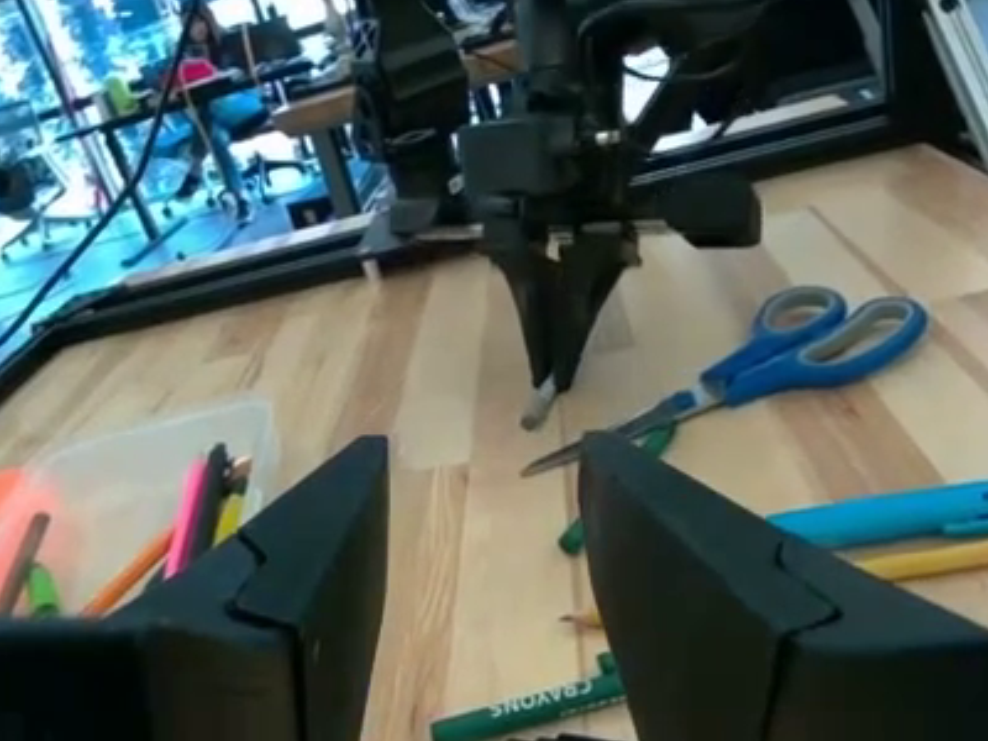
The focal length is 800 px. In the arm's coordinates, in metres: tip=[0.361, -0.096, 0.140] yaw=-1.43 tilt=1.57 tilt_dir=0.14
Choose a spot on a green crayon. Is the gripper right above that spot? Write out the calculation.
Green crayon: pixel (522, 705)
Going straight down, the gripper lands: below the picture
Error right in the picture ~ -0.012 m
Error up in the picture ~ 0.093 m
Picture right, in the arm's axes = (cos(yaw), sin(yaw)) = (cos(-1.43), sin(-1.43)) = (0.140, -0.990)
Picture up, in the arm's axes = (-sin(yaw), cos(yaw)) = (0.990, 0.140)
Move = error right * picture right + error up * picture up = -0.012 * (0.140, -0.990) + 0.093 * (0.990, 0.140) = (0.090, 0.025) m
Target = tip + move = (0.361, -0.096) + (0.090, 0.025) = (0.451, -0.071) m
Length of the move = sqrt(0.090**2 + 0.025**2) = 0.093 m
Lined up (within 0.02 m)? 0.093 >= 0.02, so no
